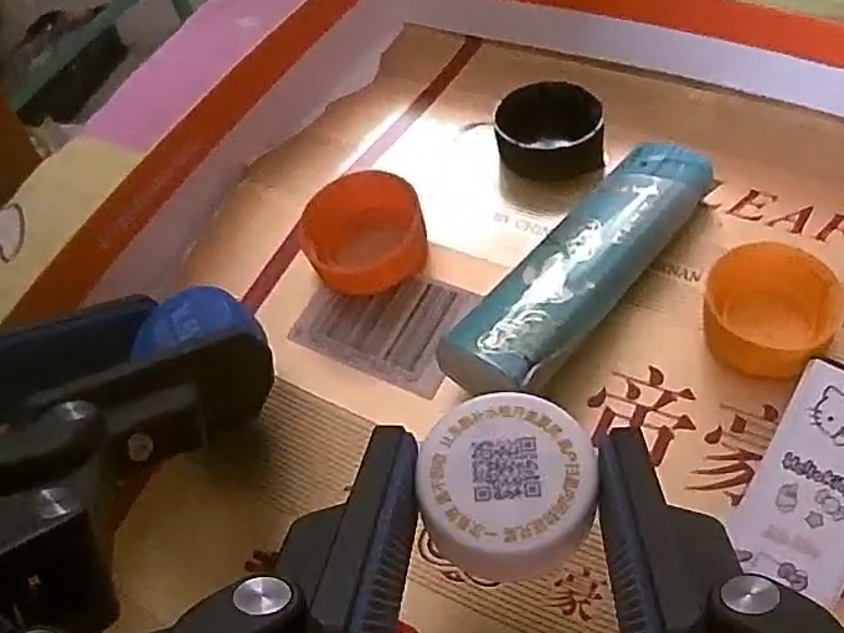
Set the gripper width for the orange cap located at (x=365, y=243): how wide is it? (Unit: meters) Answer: About 0.030 meters.
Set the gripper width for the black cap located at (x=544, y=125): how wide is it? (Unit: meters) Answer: About 0.030 meters.
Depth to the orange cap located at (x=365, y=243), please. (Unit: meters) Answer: About 0.186 meters.
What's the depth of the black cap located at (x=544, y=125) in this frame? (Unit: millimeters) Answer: About 211 millimeters.
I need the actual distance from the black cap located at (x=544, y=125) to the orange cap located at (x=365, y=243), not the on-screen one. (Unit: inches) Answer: About 2.4 inches.
